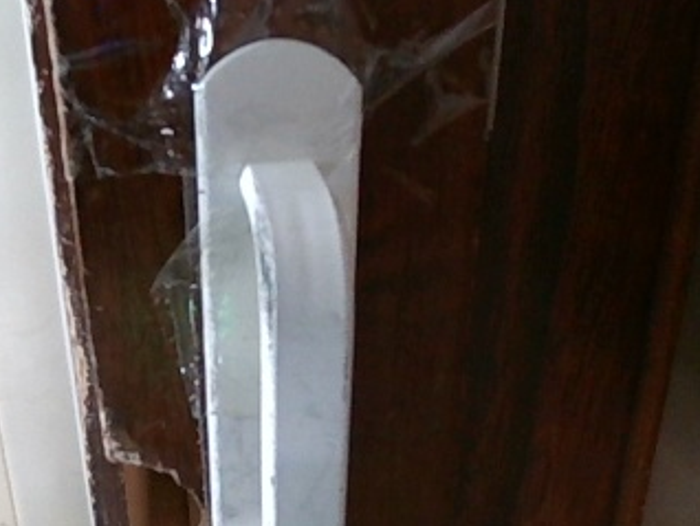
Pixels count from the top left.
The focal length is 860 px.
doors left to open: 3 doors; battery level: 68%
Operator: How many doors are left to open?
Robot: There are 3 doors left to open.
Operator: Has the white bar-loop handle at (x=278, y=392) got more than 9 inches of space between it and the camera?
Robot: No.
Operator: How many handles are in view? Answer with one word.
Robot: One
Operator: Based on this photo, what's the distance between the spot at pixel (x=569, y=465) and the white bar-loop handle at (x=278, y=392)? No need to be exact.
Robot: 8 inches.
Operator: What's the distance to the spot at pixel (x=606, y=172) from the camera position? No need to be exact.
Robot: 11 inches.
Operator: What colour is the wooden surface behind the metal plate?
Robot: The wooden surface is dark reddish-brown.
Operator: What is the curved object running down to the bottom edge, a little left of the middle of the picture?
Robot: A door handle
